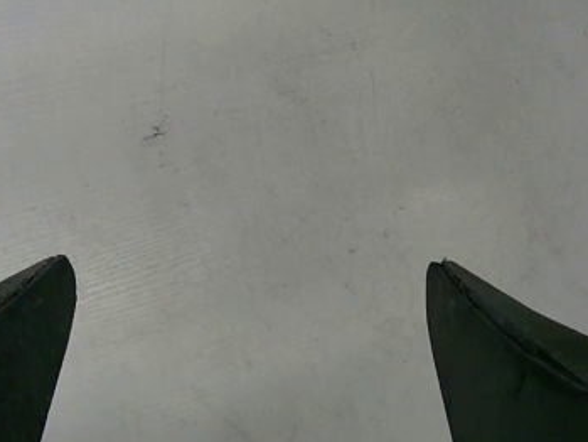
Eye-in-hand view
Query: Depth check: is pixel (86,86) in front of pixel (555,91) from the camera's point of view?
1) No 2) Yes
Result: 2) Yes
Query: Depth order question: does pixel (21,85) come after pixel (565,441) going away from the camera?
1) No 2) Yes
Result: 2) Yes
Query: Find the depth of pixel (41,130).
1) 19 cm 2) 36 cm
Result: 2) 36 cm
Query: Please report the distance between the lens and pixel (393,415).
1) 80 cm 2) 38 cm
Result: 2) 38 cm
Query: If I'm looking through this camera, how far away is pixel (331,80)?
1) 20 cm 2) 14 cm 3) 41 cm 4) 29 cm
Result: 3) 41 cm
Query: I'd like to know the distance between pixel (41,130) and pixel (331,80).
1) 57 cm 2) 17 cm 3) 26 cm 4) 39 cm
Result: 2) 17 cm
